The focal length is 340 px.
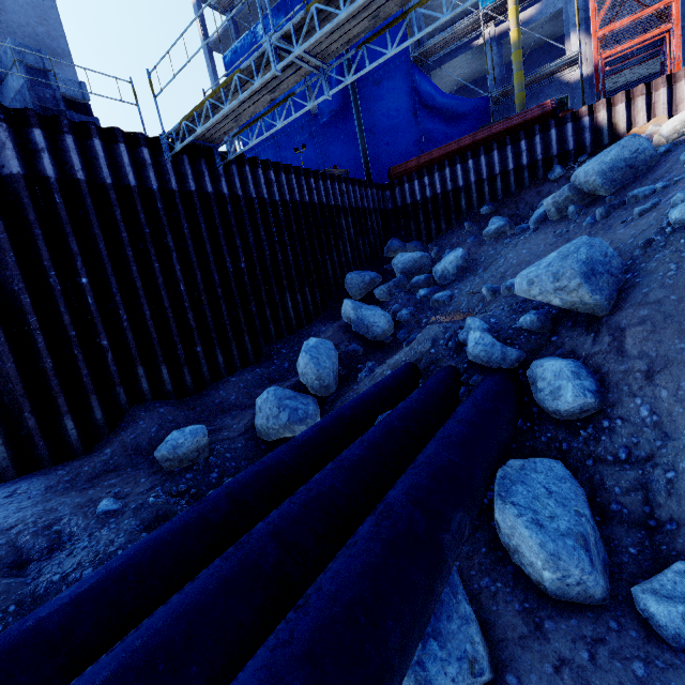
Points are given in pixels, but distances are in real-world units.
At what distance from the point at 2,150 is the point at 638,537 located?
10.7 meters

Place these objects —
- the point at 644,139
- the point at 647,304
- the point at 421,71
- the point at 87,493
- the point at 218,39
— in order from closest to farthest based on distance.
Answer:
1. the point at 647,304
2. the point at 87,493
3. the point at 644,139
4. the point at 421,71
5. the point at 218,39

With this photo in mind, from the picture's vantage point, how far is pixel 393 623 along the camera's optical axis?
1869mm

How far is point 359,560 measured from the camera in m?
2.13

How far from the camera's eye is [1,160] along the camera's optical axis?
6184mm

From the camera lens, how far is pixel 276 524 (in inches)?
103

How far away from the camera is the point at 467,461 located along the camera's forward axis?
10.1 feet

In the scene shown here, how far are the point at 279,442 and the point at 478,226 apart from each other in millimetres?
12059

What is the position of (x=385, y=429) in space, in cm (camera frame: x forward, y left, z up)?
(386, -49, -98)

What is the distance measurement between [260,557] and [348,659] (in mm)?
921

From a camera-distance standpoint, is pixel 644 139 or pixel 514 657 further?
pixel 644 139

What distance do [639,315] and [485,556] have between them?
3531 mm

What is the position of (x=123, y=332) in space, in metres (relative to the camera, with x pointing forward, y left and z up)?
(7.55, 4.82, 0.22)

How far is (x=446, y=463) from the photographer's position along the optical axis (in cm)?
300

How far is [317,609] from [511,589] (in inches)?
80.1

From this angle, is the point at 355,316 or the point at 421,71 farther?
the point at 421,71

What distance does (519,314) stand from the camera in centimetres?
614

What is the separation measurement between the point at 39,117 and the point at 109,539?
7.78 meters

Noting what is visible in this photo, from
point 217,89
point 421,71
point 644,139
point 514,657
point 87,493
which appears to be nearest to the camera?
point 514,657

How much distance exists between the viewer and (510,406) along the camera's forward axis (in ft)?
13.7

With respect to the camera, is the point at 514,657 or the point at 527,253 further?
the point at 527,253

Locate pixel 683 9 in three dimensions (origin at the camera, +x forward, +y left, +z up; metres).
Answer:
(15.07, -15.00, 14.67)

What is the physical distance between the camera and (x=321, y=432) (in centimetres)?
418
